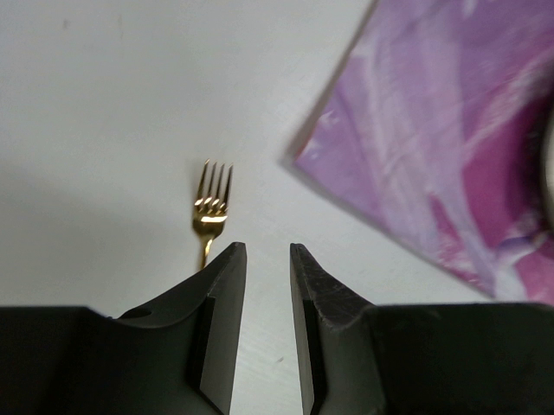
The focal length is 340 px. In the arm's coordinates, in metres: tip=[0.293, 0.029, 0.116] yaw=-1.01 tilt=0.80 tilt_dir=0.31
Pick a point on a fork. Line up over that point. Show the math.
Fork: at (210, 207)
Spot straight below the gripper: (235, 217)
Error right in the picture ≈ -0.018 m
Error up in the picture ≈ 0.009 m
Picture right, in the arm's axes = (cos(yaw), sin(yaw)) = (cos(-1.01), sin(-1.01)) = (0.532, -0.847)
Picture up, in the arm's axes = (-sin(yaw), cos(yaw)) = (0.847, 0.532)
Move = error right × picture right + error up × picture up = -0.018 × (0.532, -0.847) + 0.009 × (0.847, 0.532) = (-0.002, 0.020) m
New position = tip + move = (0.293, 0.029) + (-0.002, 0.020) = (0.291, 0.049) m
Distance to move = √((-0.002)² + 0.020²) = 0.02010 m
Lined up before moving (within 0.02 m)? 0.02010 ≥ 0.02, so no
